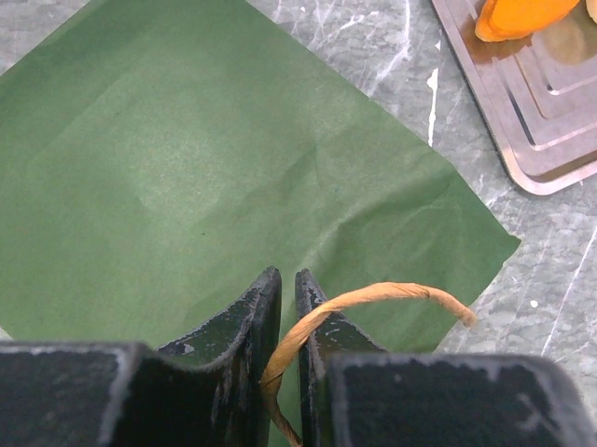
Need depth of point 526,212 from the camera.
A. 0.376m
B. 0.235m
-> A
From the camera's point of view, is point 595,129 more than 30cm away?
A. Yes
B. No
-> A
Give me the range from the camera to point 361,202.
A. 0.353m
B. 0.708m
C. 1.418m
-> A
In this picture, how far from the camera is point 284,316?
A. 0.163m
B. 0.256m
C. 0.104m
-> C
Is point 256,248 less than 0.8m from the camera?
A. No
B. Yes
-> B
